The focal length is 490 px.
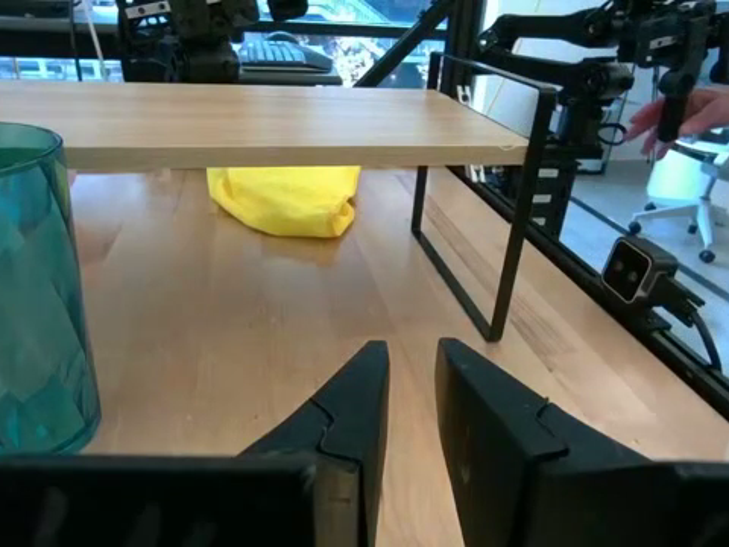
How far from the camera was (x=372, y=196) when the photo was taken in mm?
639

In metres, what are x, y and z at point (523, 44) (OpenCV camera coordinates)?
(0.291, -0.418, 0.897)

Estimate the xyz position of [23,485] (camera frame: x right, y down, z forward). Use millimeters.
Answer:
(-24, 15, 34)

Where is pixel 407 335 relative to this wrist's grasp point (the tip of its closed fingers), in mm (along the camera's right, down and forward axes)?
(22, 27, 267)

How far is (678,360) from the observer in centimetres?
35.8

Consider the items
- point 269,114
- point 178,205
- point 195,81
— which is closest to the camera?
point 269,114

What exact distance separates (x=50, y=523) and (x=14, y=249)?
200 millimetres

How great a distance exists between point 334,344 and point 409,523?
0.487 ft

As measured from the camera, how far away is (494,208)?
627 mm

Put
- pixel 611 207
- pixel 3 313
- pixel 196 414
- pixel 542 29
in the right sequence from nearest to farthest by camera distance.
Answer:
pixel 3 313, pixel 196 414, pixel 542 29, pixel 611 207

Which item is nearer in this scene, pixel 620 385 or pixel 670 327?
pixel 620 385

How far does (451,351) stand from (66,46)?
3.692 ft

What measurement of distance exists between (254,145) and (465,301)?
0.230 meters

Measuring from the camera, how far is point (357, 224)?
0.560 meters

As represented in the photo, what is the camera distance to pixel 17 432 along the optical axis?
0.763 feet

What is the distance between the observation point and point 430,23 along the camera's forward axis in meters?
0.682

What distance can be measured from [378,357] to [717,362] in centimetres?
36.5

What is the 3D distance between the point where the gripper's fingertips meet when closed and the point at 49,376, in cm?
20.4

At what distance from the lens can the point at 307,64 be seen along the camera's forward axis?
1086 millimetres

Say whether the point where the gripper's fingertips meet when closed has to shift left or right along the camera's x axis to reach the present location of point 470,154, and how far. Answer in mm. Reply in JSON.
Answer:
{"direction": "right", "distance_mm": 53}

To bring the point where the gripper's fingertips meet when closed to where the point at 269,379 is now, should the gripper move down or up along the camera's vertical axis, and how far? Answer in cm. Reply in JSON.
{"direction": "down", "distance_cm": 4.9}

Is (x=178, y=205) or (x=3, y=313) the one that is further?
(x=178, y=205)

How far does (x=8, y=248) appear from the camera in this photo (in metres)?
0.193

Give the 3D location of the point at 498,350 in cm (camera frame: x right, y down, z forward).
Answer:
(10.1, 5.8, 36.7)

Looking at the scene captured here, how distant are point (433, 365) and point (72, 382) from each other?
0.220 metres

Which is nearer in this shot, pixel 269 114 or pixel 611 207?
pixel 269 114

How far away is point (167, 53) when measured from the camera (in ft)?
2.121
